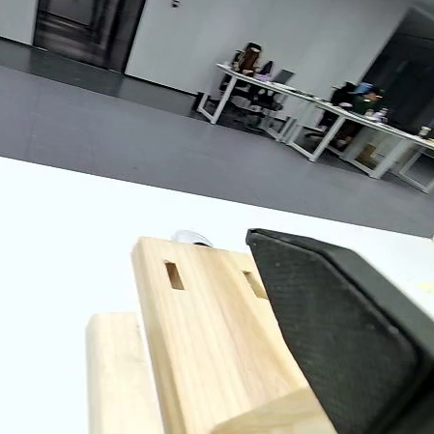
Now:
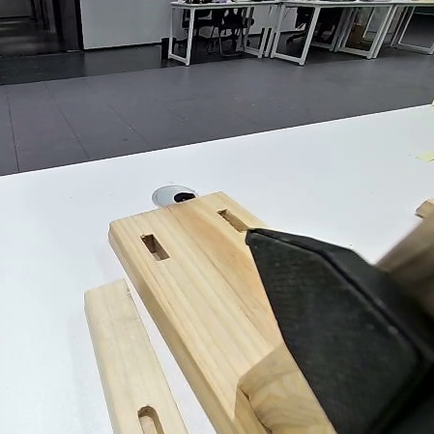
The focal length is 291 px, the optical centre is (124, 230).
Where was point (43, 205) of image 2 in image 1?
[64, 207]
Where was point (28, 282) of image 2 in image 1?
[33, 283]
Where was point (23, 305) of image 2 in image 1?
[23, 306]
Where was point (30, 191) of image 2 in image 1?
[54, 190]
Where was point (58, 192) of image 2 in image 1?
[81, 200]
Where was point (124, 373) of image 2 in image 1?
[120, 420]
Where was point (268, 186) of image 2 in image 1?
hidden
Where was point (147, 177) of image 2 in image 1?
[169, 216]
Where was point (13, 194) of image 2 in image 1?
[37, 186]
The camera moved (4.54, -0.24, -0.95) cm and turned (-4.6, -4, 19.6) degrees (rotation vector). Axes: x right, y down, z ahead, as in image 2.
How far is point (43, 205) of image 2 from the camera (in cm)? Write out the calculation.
In image 1: (64, 207)
Lens distortion: small
Corrected for the turn = (64, 207) rotated by (4.6, 4, -19.6) degrees = (76, 202)
Parallax in x = 76 - 43 = 33 px
Pixels from centre = 76 - 124 = -48 px
Depth = (focal length · move right - pixels from centre · move ahead) / parallax = (291 · 4.54 - (-48) · (-0.95)) / 33 = (1321.14 - 45.6) / 33 = 1275.54 / 33 = 38.7 cm
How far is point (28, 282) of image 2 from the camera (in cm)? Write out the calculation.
In image 1: (33, 283)
Lens distortion: small
Corrected for the turn = (33, 283) rotated by (4.6, 4, -19.6) degrees = (74, 282)
Parallax in x = 74 - 28 = 46 px
Pixels from centre = 74 - 124 = -50 px
Depth = (focal length · move right - pixels from centre · move ahead) / parallax = (291 · 4.54 - (-50) · (-0.95)) / 46 = (1321.14 - 47.5) / 46 = 1273.64 / 46 = 27.7 cm
